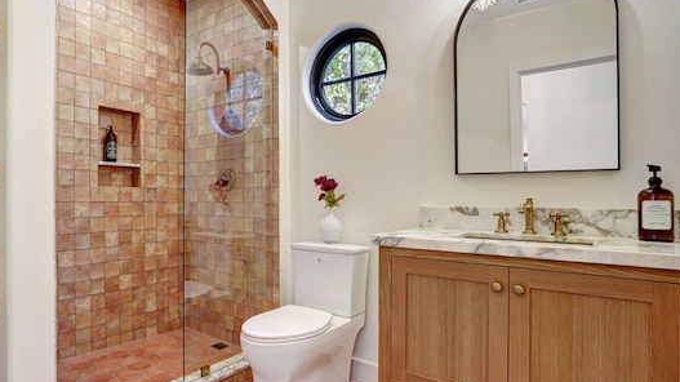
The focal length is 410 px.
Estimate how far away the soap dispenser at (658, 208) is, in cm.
151.3
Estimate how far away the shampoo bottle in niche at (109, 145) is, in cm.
288.3
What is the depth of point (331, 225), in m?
2.383
